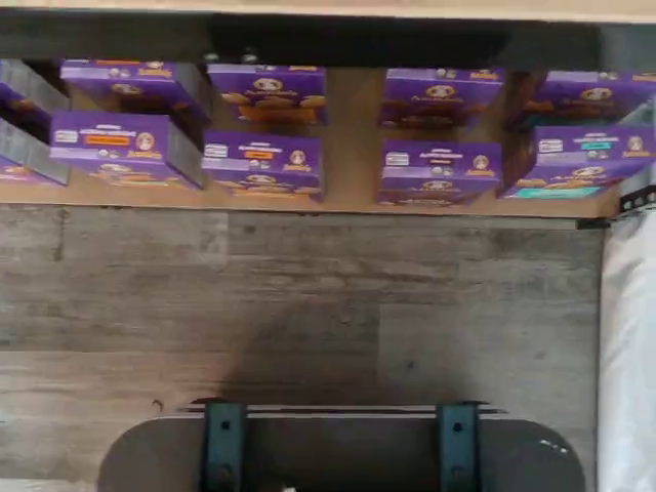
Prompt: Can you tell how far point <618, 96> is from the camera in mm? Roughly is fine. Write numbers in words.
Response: Seven hundred fifty-three millimetres.

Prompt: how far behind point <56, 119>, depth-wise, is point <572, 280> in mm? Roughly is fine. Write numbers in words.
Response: Two hundred forty-two millimetres.

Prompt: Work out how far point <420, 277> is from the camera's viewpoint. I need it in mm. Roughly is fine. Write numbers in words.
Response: Nine hundred eighty-eight millimetres.

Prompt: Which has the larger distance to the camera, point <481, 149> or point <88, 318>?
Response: Point <88, 318>.

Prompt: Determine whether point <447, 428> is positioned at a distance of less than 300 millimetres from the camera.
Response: No.

